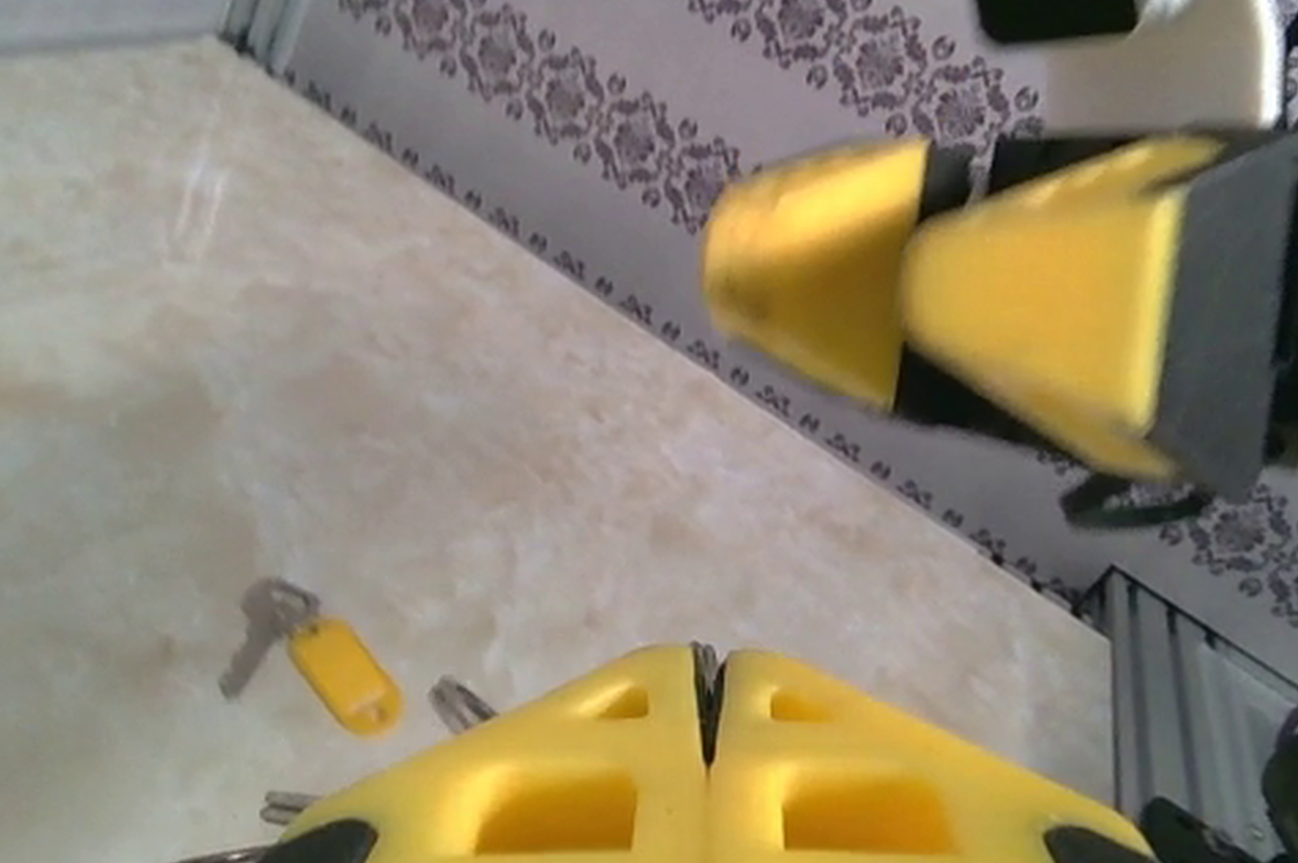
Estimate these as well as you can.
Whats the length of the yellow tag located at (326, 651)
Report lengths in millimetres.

48 mm

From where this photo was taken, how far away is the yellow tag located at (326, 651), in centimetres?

37.1 cm

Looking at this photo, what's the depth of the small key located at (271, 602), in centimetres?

38.3 cm

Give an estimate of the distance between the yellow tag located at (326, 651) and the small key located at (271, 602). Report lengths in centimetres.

3.0 cm

